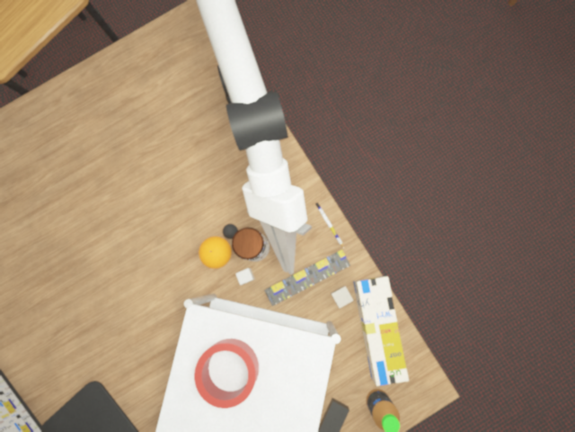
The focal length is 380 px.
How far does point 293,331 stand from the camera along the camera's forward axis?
669 millimetres

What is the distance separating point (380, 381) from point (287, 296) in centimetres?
25.1

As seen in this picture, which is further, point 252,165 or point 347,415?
point 347,415

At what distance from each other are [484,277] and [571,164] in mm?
607

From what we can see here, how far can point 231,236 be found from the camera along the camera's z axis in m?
0.86

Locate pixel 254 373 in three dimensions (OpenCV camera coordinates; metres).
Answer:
(-0.053, 0.255, 0.616)

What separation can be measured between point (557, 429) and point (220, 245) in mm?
1517

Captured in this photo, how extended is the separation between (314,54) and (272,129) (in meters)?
1.34

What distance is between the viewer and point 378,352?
0.77 m

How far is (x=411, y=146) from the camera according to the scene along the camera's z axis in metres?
1.63

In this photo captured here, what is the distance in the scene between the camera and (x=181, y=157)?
0.92 metres

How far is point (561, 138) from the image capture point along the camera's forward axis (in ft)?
5.26

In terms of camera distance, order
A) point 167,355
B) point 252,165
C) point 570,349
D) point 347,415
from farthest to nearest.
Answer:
point 570,349 > point 167,355 > point 347,415 > point 252,165

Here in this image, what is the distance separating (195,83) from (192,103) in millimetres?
55

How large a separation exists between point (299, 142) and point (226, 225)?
0.88 m

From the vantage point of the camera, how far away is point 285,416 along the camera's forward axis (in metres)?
0.65

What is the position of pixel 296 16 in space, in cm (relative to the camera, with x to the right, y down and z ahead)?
(4.3, -91.0, 174.3)

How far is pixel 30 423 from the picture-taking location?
2.402 feet

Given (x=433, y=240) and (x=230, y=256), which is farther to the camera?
(x=433, y=240)

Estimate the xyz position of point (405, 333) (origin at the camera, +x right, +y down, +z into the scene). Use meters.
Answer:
(0.261, 0.259, 0.841)

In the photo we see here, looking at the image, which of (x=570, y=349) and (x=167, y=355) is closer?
(x=167, y=355)

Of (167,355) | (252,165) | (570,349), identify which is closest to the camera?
(252,165)

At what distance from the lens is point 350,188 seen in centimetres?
161.6
